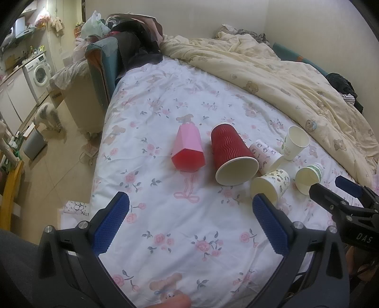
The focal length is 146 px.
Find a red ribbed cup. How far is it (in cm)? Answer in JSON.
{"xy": [231, 156], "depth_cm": 24.5}
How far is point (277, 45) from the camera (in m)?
1.05
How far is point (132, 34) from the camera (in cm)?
64.2
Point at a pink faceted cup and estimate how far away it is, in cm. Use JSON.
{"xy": [188, 149], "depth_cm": 26.1}
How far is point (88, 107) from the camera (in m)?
0.67
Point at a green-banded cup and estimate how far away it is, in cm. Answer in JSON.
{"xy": [309, 175], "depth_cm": 25.8}
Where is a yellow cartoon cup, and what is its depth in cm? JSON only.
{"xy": [272, 183], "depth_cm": 22.4}
